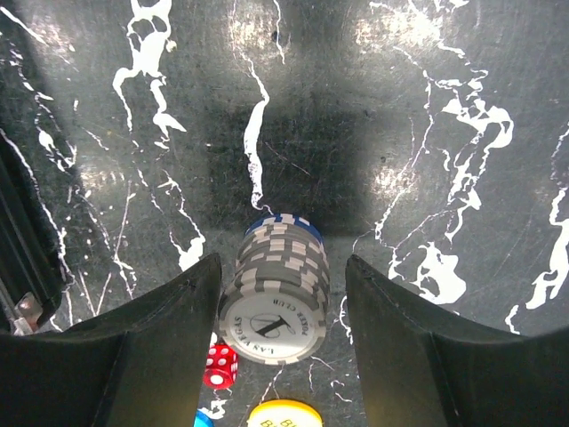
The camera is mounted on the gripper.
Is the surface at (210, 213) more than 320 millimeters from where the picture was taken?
Nope.
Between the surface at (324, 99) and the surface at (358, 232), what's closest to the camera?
The surface at (324, 99).
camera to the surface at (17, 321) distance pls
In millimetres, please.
157 millimeters.
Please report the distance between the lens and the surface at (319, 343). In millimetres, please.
130 millimeters.
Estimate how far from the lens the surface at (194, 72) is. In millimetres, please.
136 millimeters.
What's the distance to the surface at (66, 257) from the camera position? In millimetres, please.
183 millimeters.
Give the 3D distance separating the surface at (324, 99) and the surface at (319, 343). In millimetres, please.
94 millimeters.
